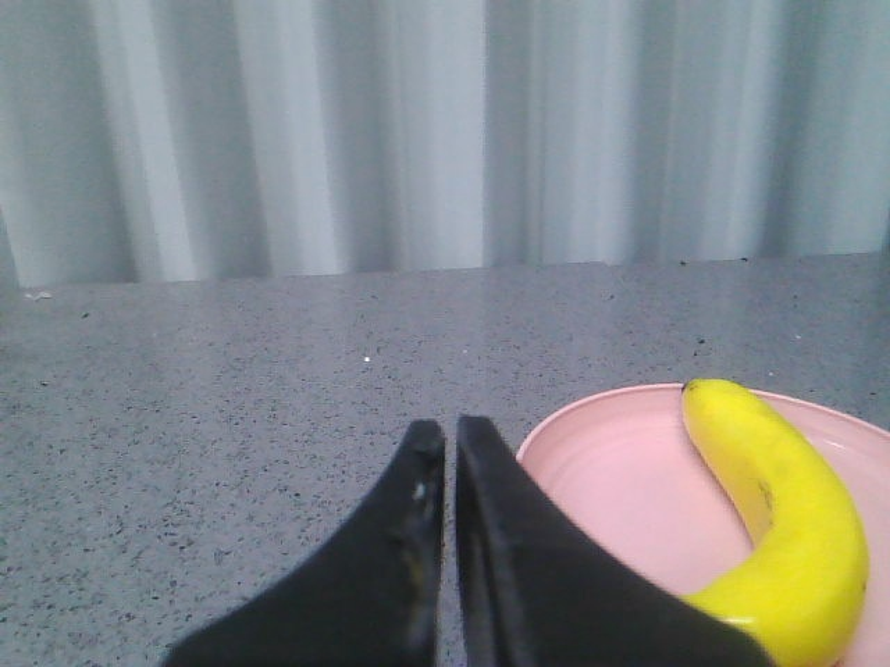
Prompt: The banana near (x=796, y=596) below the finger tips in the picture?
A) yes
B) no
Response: A)

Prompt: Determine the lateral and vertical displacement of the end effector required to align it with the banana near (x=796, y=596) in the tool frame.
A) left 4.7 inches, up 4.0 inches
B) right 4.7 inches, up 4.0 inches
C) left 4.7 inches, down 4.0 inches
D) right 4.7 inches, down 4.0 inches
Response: D)

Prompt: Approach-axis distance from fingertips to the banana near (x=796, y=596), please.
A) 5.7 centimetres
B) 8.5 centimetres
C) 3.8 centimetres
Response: B)

